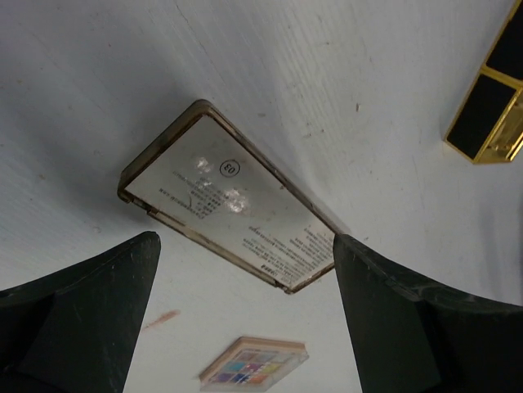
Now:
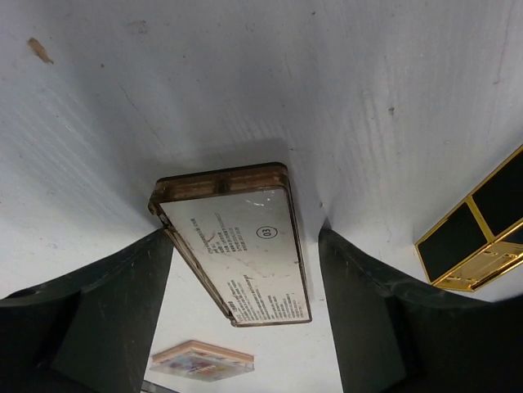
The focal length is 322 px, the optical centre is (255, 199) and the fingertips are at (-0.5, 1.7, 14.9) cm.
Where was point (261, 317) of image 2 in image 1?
[305, 269]
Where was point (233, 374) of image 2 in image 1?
[287, 372]
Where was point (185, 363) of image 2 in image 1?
[236, 372]
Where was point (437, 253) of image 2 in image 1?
[470, 132]
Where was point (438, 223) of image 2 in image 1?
[462, 104]
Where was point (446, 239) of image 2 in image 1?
[475, 113]
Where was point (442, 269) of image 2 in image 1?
[479, 143]
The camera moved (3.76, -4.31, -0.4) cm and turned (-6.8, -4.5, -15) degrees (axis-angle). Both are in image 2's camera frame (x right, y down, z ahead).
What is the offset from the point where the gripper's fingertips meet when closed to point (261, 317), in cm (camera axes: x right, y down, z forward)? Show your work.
Same point in image 1: (305, 269)
Lens distortion: small
With the camera's turn undone = (305, 269) rotated by (6.8, 4.5, 15) degrees = (315, 245)
Disparity in y = 245 - 317 = -72 px
Pixels from centre = 245 - 199 = 46 px
Depth = (focal length * move down - pixels from centre * move ahead) / disparity = (322 * (-4.31) - 46 * (-0.4)) / (-72) = (-1387.82 - (-18.4)) / (-72) = -1369.42 / (-72) = 19.0 cm
Right of the camera = (x - centre x) * depth / focal length = (261 - 255) * 19.0 / 322 = 0.4 cm
Down from the camera = (y - centre y) * depth / focal length = (317 - 199) * 19.0 / 322 = 7.0 cm
Offset = (right, down, depth) - fingertips = (0.4, 7.0, 19.0) - (-0.5, 1.7, 14.9) = (0.9, 5.3, 4.1) cm
Is that point where the fingertips would close? no
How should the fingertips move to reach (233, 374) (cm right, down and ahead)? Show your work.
Same point in image 1: (287, 372)
Lens distortion: small
With the camera's turn undone = (287, 372) rotated by (6.8, 4.5, 15) degrees = (271, 332)
Disparity in y = 332 - 374 = -42 px
Pixels from centre = 332 - 199 = 133 px
Depth = (focal length * move down - pixels from centre * move ahead) / disparity = (322 * (-4.31) - 133 * (-0.4)) / (-42) = (-1387.82 - (-53.2)) / (-42) = -1334.62 / (-42) = 31.8 cm
Right of the camera ~ -2.2 cm
Down from the camera ~ 17.4 cm
Offset = (right, down, depth) - fingertips = (-2.2, 17.4, 31.8) - (-0.5, 1.7, 14.9) = (-1.7, 15.7, 16.9) cm
Is that point where the fingertips would close? no
